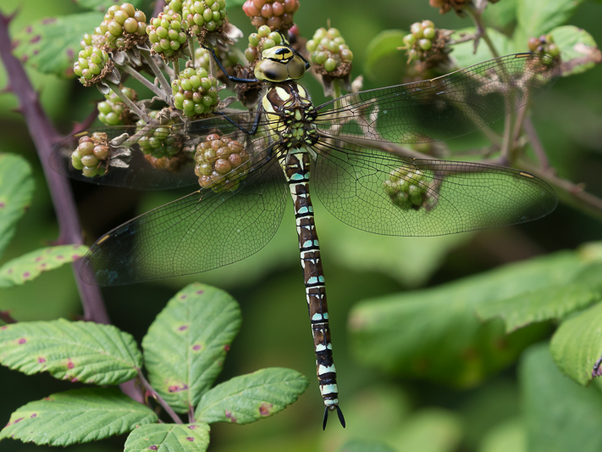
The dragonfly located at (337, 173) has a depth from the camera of 163 millimeters.
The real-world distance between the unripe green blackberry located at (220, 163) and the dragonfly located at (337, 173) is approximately 33 millimeters.
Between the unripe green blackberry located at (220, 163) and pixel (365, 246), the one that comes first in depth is the unripe green blackberry located at (220, 163).
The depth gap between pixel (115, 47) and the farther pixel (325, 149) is 31 millimeters.
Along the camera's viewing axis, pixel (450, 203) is 155 millimeters out.
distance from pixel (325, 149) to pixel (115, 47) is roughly 51 millimeters
